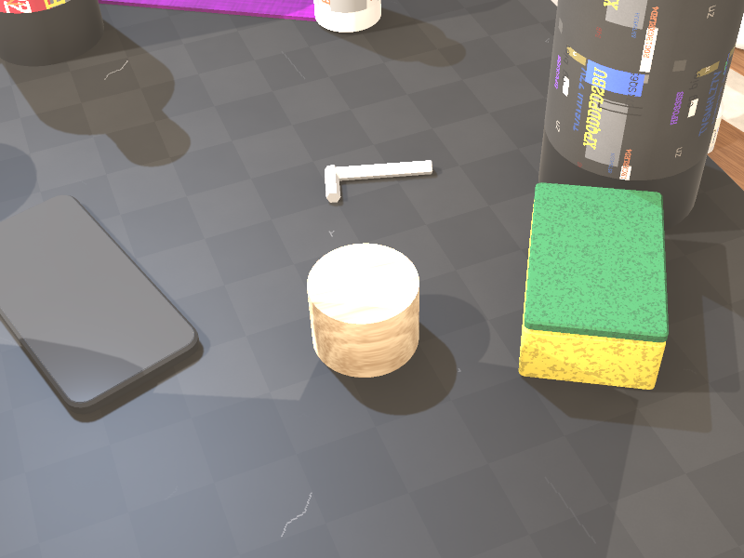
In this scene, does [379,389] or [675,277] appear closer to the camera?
[379,389]

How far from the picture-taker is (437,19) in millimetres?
715

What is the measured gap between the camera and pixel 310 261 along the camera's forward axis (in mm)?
553

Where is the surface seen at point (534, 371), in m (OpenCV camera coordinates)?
(0.076, 0.043, 0.488)

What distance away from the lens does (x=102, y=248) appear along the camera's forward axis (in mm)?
553

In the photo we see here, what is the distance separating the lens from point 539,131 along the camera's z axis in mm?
625

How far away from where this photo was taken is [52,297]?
0.529 meters

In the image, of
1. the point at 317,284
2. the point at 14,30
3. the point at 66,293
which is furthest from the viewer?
the point at 14,30

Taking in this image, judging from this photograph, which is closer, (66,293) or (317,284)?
(317,284)

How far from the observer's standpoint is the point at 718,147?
6.730 ft

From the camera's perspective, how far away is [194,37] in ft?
2.323

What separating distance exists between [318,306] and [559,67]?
173 mm

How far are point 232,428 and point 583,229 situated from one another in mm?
193

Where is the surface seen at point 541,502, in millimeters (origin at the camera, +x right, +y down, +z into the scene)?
(73, 96, 446)

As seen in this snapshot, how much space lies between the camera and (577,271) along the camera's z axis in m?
0.486

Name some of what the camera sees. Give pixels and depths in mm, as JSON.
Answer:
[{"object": "hex key", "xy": [370, 173], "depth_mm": 595}, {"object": "cylinder", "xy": [364, 310], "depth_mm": 475}]

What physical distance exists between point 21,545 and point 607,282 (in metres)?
0.283

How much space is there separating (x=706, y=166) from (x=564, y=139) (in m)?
0.111
